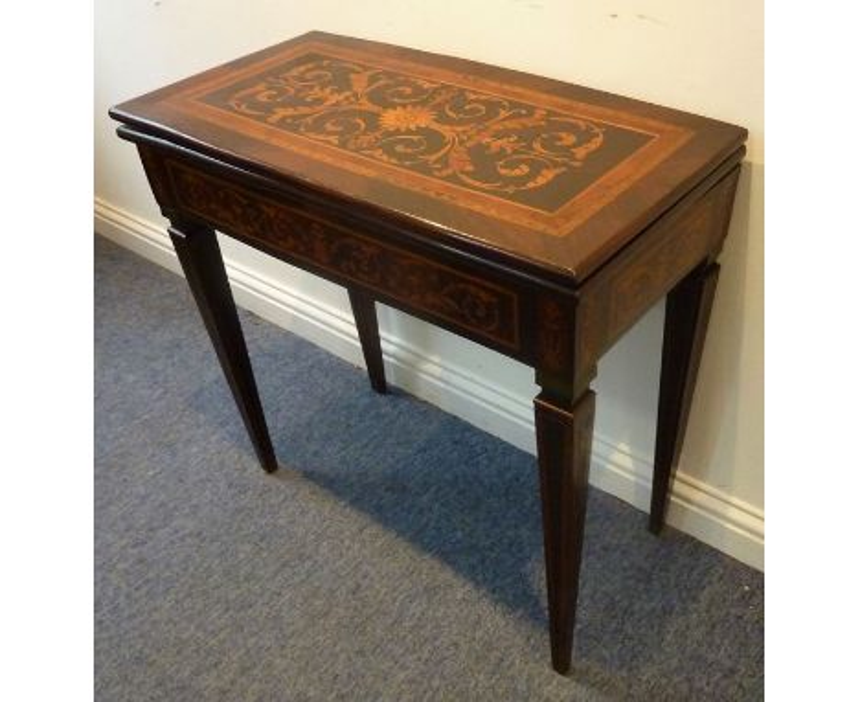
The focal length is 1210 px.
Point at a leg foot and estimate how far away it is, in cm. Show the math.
Pixel: (565, 508)
Endpoints: (561, 669), (565, 401)
Apparent span = sqrt((565 - 561)**2 + (669 - 401)**2) = 268 px
Actual span ~ 46.0 cm
Distance = focal length * actual span / apparent span = 1210 * 46.0 / 268 = 207.7 cm
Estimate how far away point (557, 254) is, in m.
1.801
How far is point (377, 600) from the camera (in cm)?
262.6
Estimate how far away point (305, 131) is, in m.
2.170
